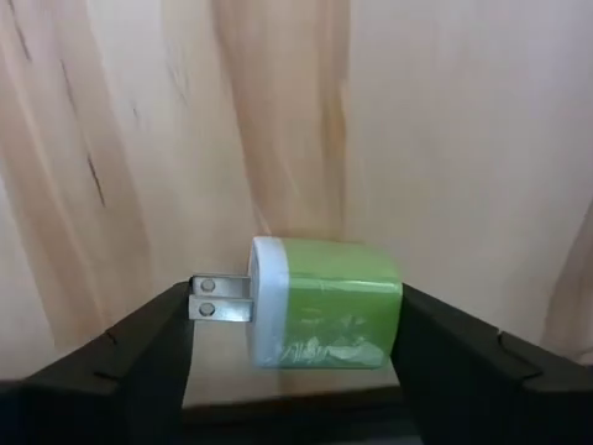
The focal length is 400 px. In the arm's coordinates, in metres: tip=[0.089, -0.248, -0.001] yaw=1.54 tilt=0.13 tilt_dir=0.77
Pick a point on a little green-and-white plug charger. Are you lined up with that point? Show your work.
Little green-and-white plug charger: at (326, 303)
Going straight down, the gripper lands at: (292, 296)
Error right in the image ≈ 0.004 m
Error up in the image ≈ 0.012 m
Image right, in the arm's axes = (cos(yaw), sin(yaw)) = (cos(1.54), sin(1.54)) = (0.031, 1.000)
Image up, in the arm's axes = (-sin(yaw), cos(yaw)) = (-1.000, 0.031)
Move = error right × image right + error up × image up = 0.004 × (0.031, 1.000) + 0.012 × (-1.000, 0.031) = (-0.012, 0.004) m
Goal = tip + move = (0.089, -0.248) + (-0.012, 0.004) = (0.077, -0.244) m
Length of the move = √((-0.012)² + 0.004²) = 0.013 m
Lined up (within 0.02 m)? 0.013 < 0.02, so yes
